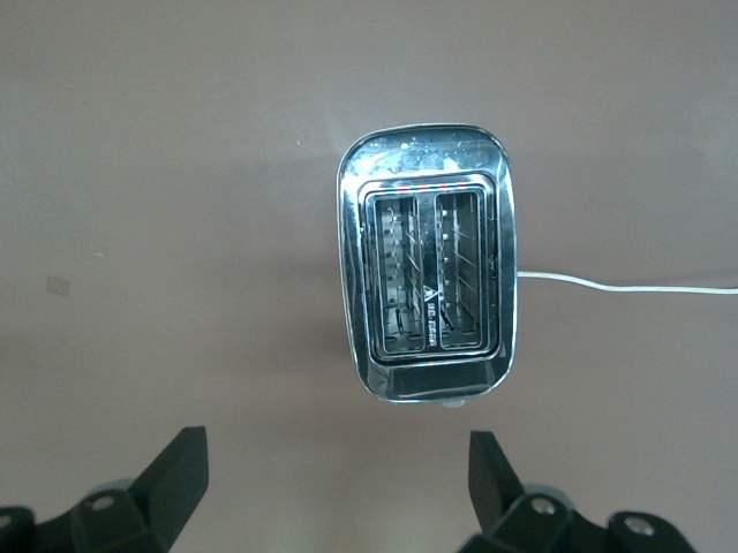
Taken left-right from the claw, the toaster at (428, 265) is located 63 millimetres right.
The camera sees the toaster at (428, 265) at a depth of 397 millimetres.
